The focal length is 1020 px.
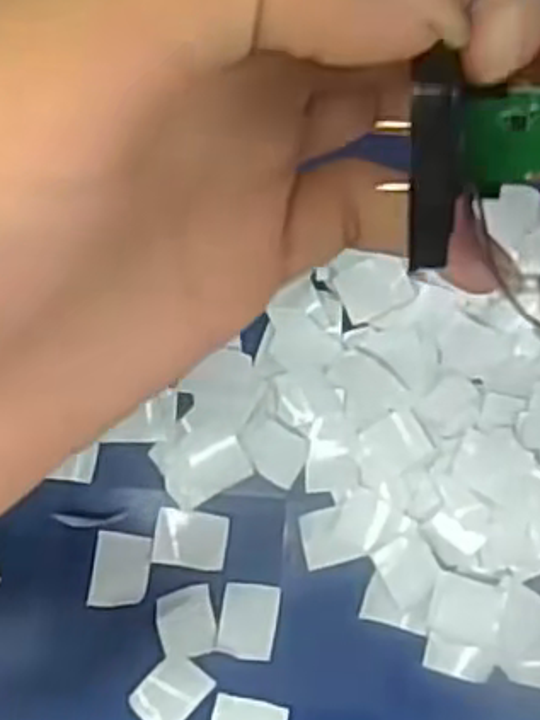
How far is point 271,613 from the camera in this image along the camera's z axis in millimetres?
285

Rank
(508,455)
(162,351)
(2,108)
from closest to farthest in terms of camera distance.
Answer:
(2,108)
(162,351)
(508,455)

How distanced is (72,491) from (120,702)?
0.190 feet

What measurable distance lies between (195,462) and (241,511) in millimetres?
19

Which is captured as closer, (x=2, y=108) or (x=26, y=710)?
(x=2, y=108)

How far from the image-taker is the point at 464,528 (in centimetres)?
27.7

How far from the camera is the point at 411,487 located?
11.00 inches

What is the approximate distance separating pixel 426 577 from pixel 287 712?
2.05 inches

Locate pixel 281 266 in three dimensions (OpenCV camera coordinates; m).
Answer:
(0.002, -0.017, 0.181)

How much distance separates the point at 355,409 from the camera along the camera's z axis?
0.28 metres

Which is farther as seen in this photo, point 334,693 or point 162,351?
point 334,693

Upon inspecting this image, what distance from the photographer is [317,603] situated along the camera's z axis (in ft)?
0.93

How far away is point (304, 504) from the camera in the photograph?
0.28 m

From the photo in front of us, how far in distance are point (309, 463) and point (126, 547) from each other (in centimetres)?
5.4

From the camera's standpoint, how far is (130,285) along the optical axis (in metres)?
0.16

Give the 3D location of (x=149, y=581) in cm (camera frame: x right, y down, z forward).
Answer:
(-3.2, 6.0, 28.7)

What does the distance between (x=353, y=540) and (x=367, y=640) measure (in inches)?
1.07

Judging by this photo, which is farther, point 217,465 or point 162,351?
point 217,465

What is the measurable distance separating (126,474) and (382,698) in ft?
0.30

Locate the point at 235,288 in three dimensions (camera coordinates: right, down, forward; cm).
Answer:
(-0.6, -1.2, 17.5)

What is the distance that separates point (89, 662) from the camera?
28.9 centimetres

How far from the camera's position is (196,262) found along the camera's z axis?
166 mm

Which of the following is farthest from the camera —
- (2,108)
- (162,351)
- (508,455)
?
(508,455)
